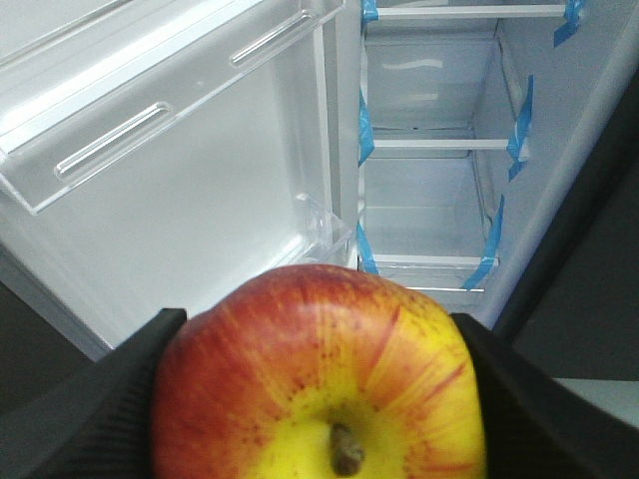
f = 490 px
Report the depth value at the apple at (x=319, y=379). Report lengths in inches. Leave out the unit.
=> 3.5
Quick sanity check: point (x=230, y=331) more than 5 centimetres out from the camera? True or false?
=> true
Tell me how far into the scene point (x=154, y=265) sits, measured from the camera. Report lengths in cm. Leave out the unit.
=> 45.5
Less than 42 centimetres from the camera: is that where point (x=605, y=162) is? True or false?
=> false
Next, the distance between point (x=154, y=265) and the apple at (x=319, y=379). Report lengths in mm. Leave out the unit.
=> 397
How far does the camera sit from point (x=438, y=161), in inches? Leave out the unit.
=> 46.0
